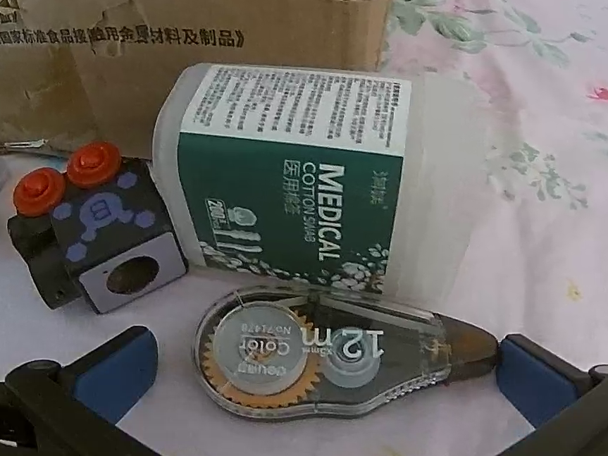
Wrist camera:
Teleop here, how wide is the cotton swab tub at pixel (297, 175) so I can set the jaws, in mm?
81 mm
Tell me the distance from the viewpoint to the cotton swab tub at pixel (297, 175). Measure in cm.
12.2 cm
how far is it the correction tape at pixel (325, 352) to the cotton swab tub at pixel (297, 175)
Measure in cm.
5.0 cm
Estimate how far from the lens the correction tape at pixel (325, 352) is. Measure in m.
0.140 m
